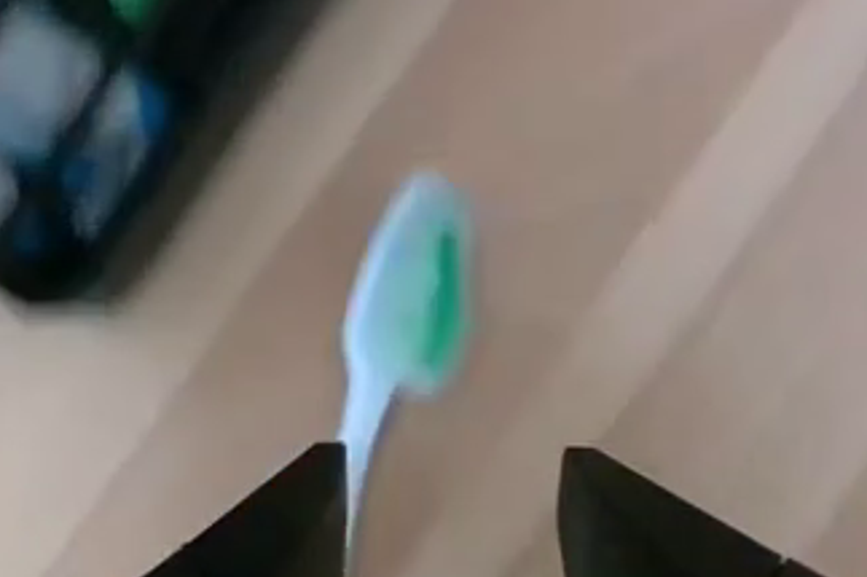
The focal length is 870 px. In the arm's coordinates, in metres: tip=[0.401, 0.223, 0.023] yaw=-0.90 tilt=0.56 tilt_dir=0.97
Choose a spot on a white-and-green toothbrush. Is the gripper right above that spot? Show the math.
White-and-green toothbrush: pixel (409, 307)
Where the gripper would land: (466, 483)
Error right in the picture ≈ -0.008 m
Error up in the picture ≈ 0.028 m
Picture right, in the arm's axes = (cos(yaw), sin(yaw)) = (cos(-0.90), sin(-0.90)) = (0.622, -0.783)
Picture up, in the arm's axes = (-sin(yaw), cos(yaw)) = (0.783, 0.622)
Move = error right * picture right + error up * picture up = -0.008 * (0.622, -0.783) + 0.028 * (0.783, 0.622) = (0.017, 0.024) m
Target = tip + move = (0.401, 0.223) + (0.017, 0.024) = (0.418, 0.247) m
Length of the move = sqrt(0.017^2 + 0.024^2) = 0.029 m
Lined up (within 0.02 m)? 0.029 >= 0.02, so no
